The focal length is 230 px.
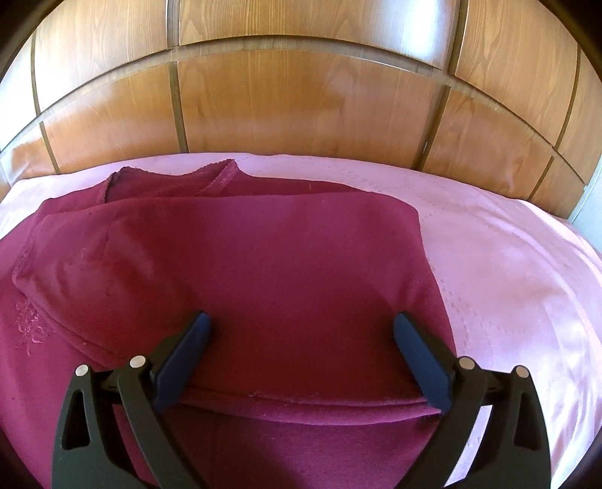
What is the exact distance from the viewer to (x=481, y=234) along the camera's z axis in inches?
8.42

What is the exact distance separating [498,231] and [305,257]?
28.3 cm

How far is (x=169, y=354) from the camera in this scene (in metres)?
0.069

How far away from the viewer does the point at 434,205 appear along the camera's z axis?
0.241 meters

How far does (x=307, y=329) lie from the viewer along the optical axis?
0.111 m

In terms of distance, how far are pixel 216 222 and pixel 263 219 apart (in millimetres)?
32

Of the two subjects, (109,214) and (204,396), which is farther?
(109,214)

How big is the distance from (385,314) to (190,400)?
0.363ft

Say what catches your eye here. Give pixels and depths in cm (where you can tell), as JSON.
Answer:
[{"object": "pink bedsheet", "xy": [508, 271]}, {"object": "glossy wooden headboard", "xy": [301, 105], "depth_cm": 28.1}]

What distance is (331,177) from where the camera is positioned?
26.8 cm

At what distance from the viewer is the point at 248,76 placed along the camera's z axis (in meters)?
0.241

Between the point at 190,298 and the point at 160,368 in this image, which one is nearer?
the point at 160,368

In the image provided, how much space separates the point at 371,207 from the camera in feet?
0.539

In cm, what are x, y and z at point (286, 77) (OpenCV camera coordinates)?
(-1.9, -23.4, 24.8)

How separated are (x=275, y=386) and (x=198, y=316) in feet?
0.157

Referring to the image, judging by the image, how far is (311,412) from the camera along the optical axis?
0.271 ft

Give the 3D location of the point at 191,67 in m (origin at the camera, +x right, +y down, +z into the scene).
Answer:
(-0.148, -0.251, 0.214)

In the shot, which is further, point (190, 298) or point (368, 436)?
point (190, 298)
